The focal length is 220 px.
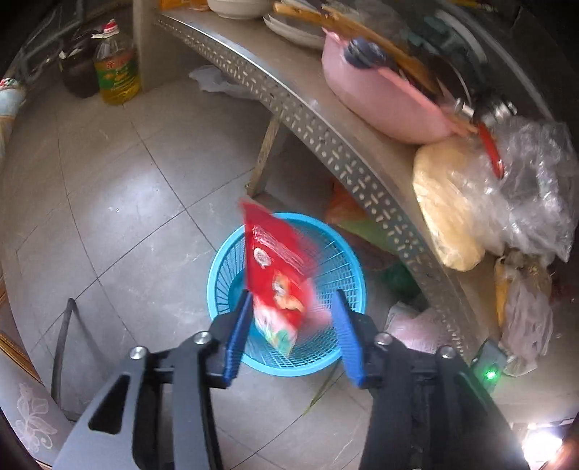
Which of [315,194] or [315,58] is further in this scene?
[315,194]

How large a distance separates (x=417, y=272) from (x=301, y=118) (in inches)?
9.94

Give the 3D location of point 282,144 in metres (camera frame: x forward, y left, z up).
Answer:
(0.378, 0.014, 0.182)

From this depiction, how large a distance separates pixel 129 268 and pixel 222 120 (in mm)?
517

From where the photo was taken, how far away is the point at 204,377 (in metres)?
0.060

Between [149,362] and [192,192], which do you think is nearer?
[149,362]

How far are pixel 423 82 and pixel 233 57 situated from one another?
28.4cm

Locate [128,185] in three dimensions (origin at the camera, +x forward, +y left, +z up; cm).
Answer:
(46.3, 42.8, 15.5)

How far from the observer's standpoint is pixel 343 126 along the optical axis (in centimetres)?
23.8

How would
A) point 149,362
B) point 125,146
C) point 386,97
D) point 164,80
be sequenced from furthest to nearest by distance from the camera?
point 164,80 > point 125,146 > point 386,97 > point 149,362

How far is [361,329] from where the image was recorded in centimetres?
8.6

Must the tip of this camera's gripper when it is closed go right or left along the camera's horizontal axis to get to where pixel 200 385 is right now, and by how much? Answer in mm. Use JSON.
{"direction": "left", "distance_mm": 27}

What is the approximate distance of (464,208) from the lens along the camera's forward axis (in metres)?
0.186

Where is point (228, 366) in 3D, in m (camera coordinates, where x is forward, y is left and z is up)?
(0.068, 0.022, -0.043)

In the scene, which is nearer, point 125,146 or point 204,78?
point 125,146

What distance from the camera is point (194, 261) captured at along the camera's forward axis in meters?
0.478

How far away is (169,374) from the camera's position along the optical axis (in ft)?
0.206

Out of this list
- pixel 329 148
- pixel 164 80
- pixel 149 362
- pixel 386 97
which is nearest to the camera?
pixel 149 362

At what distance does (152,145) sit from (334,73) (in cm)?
54.7

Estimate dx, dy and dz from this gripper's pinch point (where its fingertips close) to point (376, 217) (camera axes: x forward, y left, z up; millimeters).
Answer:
(135, -110, 68)

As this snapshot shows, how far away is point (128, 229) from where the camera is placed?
1.439 ft

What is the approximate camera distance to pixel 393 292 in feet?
2.010

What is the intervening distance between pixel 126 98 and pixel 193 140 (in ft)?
1.276

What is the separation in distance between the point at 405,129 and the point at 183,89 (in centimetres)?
78.0

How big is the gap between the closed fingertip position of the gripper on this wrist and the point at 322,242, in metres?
0.252

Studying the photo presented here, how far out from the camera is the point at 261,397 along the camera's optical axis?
43.1 centimetres

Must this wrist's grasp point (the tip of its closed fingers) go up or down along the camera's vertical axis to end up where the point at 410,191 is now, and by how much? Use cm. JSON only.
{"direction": "up", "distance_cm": 9.9}
